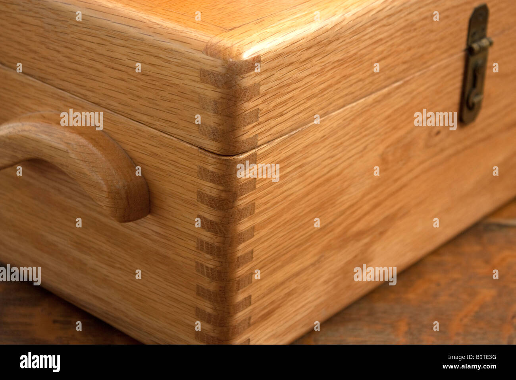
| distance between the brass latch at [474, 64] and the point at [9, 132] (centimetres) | 26 |
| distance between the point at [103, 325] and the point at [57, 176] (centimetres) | 9 |
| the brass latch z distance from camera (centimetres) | 68 |
